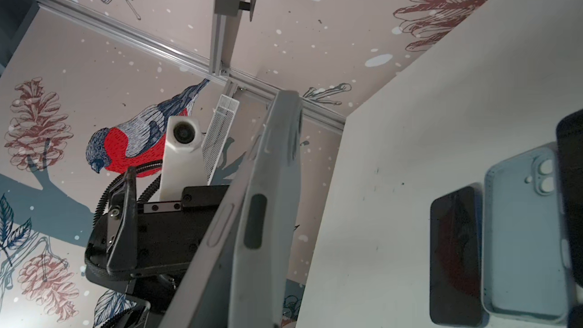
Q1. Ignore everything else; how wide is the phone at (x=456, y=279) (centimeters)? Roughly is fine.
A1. Just about 6 cm.

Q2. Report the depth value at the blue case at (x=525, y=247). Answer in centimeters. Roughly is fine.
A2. It's 29 cm away.

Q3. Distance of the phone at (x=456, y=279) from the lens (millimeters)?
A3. Looks like 344 mm.

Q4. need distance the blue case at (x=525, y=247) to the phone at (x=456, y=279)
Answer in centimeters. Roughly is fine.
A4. approx 8 cm

